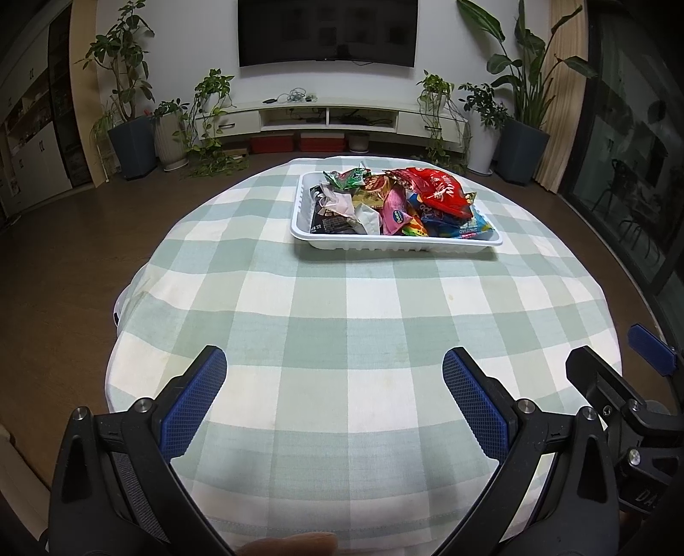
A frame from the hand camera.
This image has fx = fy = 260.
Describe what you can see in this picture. A white tray full of colourful packets sits on a table with a green and white checked cloth, with black and blue gripper jaws in the foreground and a TV, a low cabinet and potted plants in the background.
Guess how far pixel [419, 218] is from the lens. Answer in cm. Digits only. 33
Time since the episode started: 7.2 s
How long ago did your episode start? The episode started 7.2 s ago.
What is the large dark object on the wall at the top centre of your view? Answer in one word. Television
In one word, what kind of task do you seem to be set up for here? Sorting
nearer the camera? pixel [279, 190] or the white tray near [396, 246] white tray near [396, 246]
